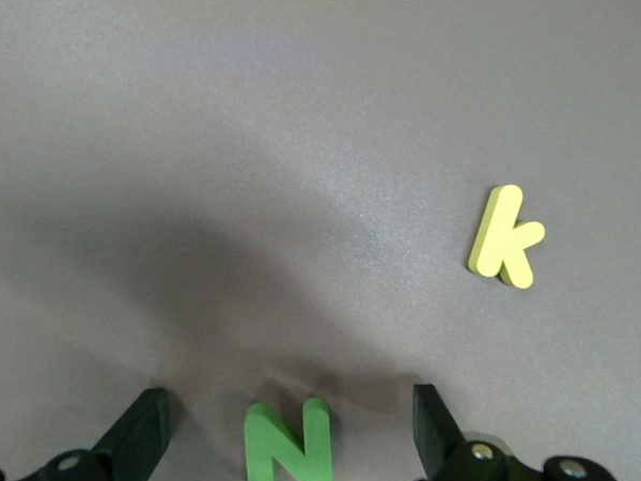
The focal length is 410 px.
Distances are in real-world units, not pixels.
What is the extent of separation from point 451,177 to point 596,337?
3.30 inches

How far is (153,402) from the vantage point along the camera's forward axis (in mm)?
136

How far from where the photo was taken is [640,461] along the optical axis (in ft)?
0.525

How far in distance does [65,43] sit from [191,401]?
0.128 m

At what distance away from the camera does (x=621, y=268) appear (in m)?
0.157

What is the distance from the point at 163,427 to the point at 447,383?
4.02 inches

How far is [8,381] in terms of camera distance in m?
0.138

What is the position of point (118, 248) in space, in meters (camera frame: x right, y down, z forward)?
(-0.069, 0.003, 0.139)

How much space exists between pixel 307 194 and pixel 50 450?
12.4 cm

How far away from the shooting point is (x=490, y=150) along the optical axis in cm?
15.1

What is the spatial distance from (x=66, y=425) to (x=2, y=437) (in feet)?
0.068

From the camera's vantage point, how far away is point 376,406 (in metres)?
0.150

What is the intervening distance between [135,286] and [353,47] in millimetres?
112

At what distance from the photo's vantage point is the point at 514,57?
0.494ft

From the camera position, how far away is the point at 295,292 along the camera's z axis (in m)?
0.146

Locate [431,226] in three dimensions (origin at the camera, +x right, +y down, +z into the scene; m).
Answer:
(0.040, -0.005, 0.149)

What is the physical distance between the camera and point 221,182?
142mm

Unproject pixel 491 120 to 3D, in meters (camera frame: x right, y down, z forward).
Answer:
(0.063, -0.044, 0.150)
